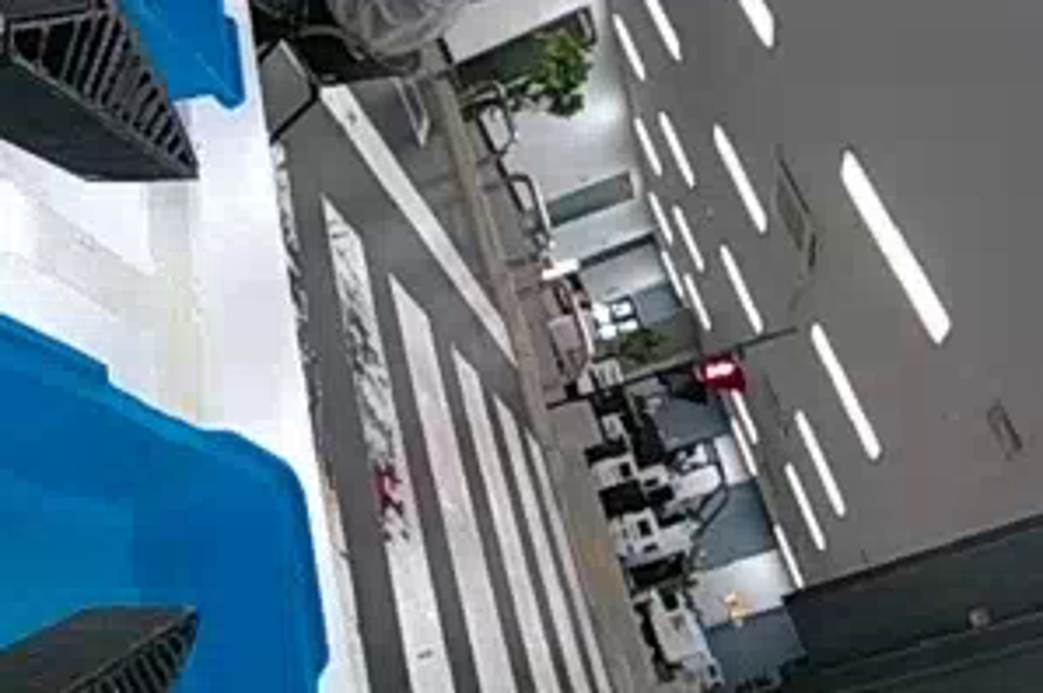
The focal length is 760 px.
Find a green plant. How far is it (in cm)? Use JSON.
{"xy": [547, 89], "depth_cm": 790.0}
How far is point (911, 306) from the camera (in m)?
4.479
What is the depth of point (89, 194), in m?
0.496
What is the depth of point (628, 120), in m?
7.936
